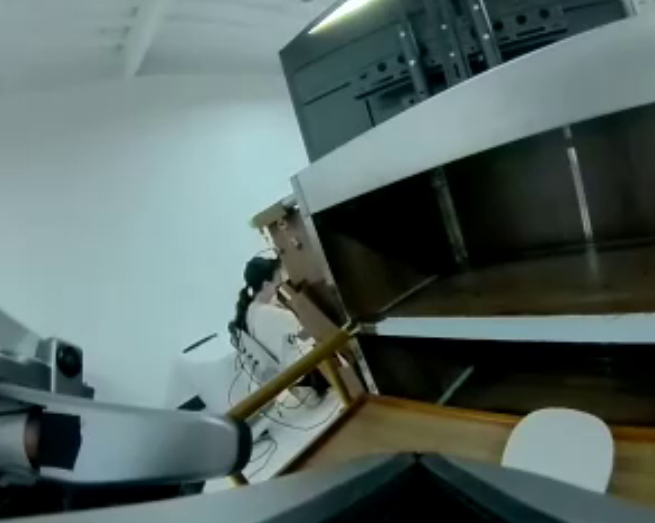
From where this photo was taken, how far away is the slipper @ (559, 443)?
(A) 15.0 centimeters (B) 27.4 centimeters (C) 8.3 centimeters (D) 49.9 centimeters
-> (B) 27.4 centimeters
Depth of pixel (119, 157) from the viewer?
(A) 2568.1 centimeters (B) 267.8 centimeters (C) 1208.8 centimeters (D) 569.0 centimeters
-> (B) 267.8 centimeters
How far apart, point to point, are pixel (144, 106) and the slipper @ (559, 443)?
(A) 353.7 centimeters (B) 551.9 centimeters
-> (A) 353.7 centimeters
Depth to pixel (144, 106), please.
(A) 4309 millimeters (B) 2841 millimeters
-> (B) 2841 millimeters
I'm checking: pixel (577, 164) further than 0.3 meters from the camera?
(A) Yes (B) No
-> (A) Yes
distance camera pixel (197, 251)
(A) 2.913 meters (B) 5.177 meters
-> (A) 2.913 meters
